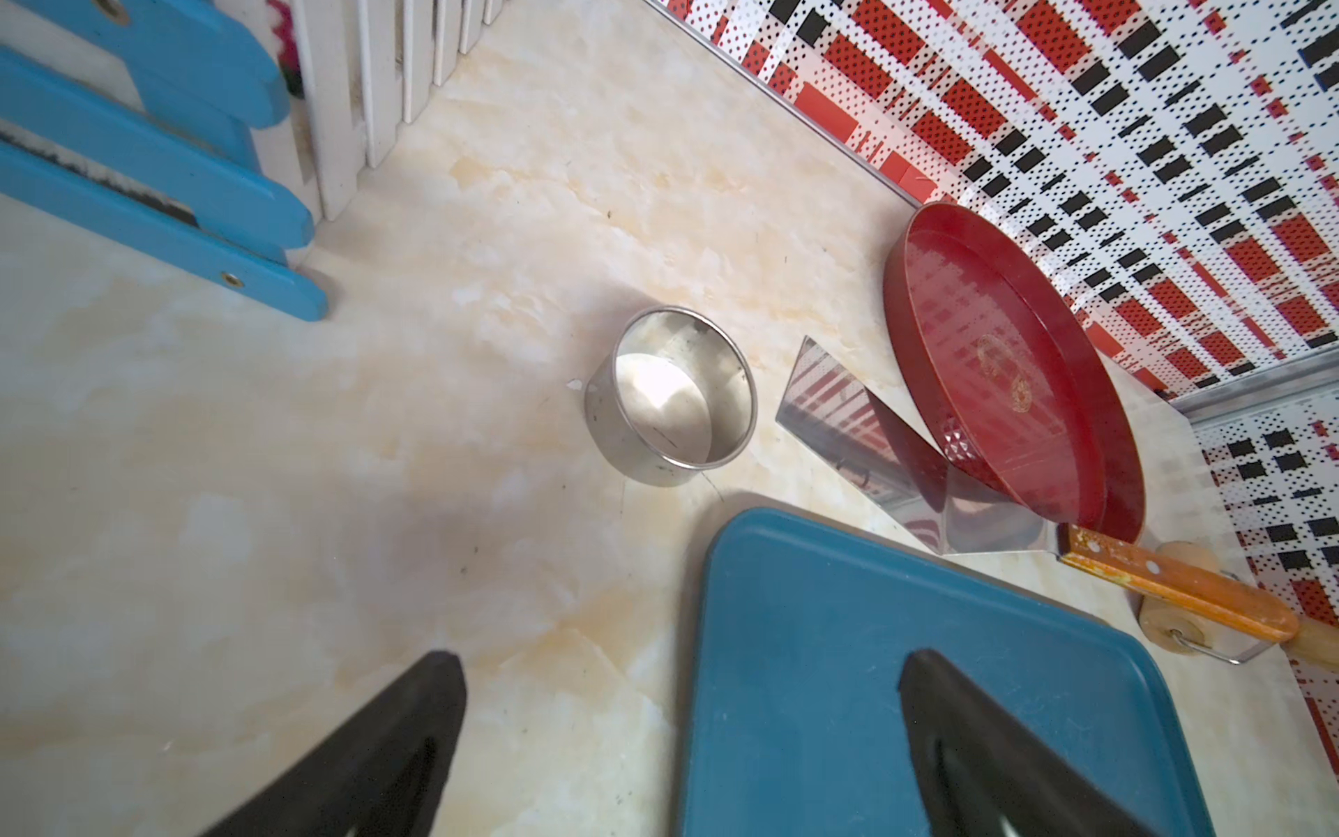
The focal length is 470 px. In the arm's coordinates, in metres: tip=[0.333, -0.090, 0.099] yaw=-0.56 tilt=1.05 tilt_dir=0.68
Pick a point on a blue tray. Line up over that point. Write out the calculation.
Blue tray: pixel (820, 605)
Going straight down, the gripper lands at: (552, 682)
Error right in the picture ≈ 0.125 m
Error up in the picture ≈ 0.030 m
Picture right, in the arm's axes = (cos(yaw), sin(yaw)) = (cos(-0.56), sin(-0.56)) = (0.847, -0.531)
Picture up, in the arm's axes = (-sin(yaw), cos(yaw)) = (0.531, 0.847)
Move = error right * picture right + error up * picture up = 0.125 * (0.847, -0.531) + 0.030 * (0.531, 0.847) = (0.122, -0.041) m
Target = tip + move = (0.333, -0.090) + (0.122, -0.041) = (0.455, -0.131) m
Length of the move = sqrt(0.122^2 + (-0.041)^2) = 0.129 m
Lined up before the move (within 0.02 m)? 0.129 >= 0.02, so no
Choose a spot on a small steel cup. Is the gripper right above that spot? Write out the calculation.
Small steel cup: pixel (671, 393)
Going straight down, the gripper lands at: (552, 682)
Error right in the picture ≈ 0.044 m
Error up in the picture ≈ 0.120 m
Picture right, in the arm's axes = (cos(yaw), sin(yaw)) = (cos(-0.56), sin(-0.56)) = (0.847, -0.531)
Picture up, in the arm's axes = (-sin(yaw), cos(yaw)) = (0.531, 0.847)
Move = error right * picture right + error up * picture up = 0.044 * (0.847, -0.531) + 0.120 * (0.531, 0.847) = (0.101, 0.078) m
Target = tip + move = (0.333, -0.090) + (0.101, 0.078) = (0.434, -0.012) m
Length of the move = sqrt(0.101^2 + 0.078^2) = 0.128 m
Lined up (within 0.02 m)? 0.128 >= 0.02, so no
